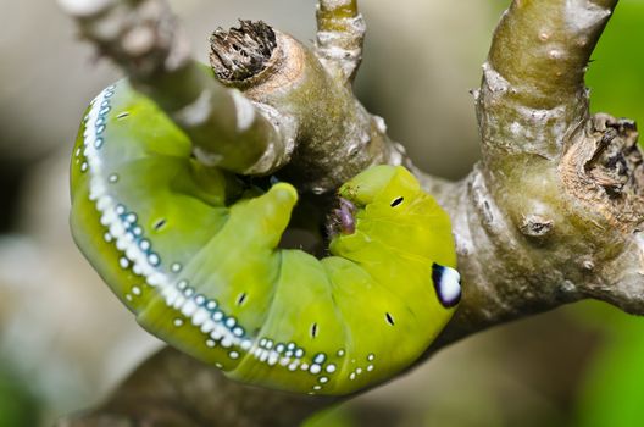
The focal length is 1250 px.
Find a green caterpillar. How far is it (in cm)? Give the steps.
Location: (239, 260)
Edges: (71, 183), (437, 330)
Size in pixels = √((437 - 71)² + (330 - 183)²) = 394 px
True size ≈ 5.0 cm
Depth = focal length × true size / size in pixels = 1250 × 5.0 / 394 = 15.9 cm
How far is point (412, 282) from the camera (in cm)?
16.7
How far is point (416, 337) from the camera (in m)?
0.167
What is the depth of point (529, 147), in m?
0.164
